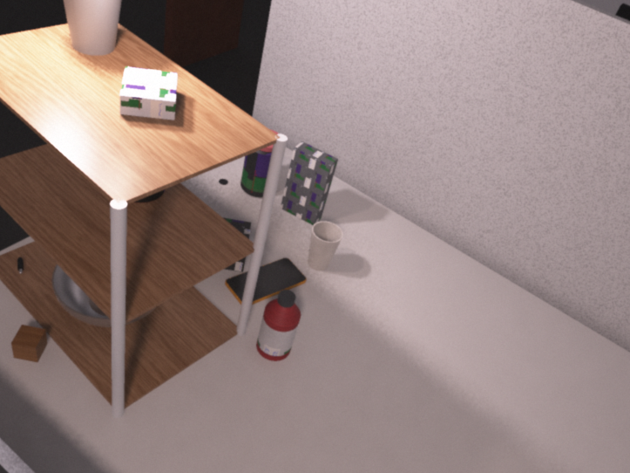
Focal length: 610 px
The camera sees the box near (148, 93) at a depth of 0.82 m.
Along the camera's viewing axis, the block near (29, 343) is 0.99 m out.
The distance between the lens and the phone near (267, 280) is 1.25 m.
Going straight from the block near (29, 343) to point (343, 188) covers 0.84 m.
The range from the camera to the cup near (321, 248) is 1.26 m.
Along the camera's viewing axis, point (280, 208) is 1.45 m out.
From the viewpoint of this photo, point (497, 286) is 1.40 m away.
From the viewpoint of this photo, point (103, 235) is 0.95 m away.
